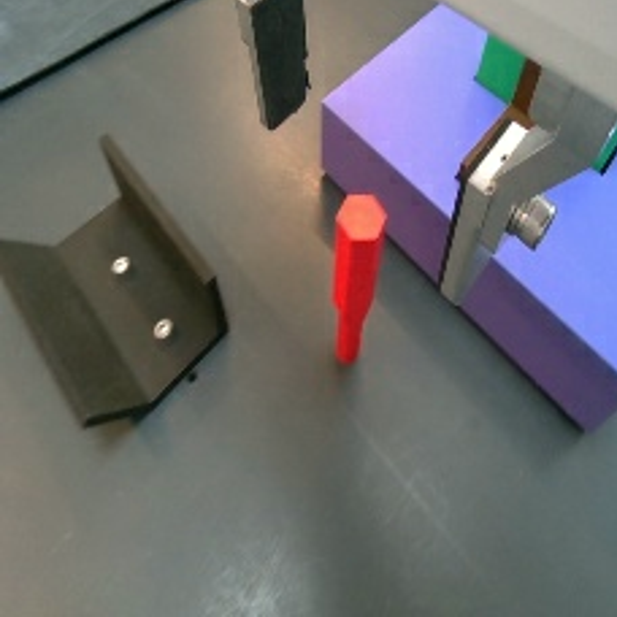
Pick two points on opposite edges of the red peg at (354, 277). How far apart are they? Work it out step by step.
Physical size ≈ 1.9 cm
Opposite edges: (337, 277), (374, 279)
Apparent size = √((374 − 337)² + (279 − 277)²) = 37 px
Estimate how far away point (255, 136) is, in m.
0.351
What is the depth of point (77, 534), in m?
0.218
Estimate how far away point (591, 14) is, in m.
0.059
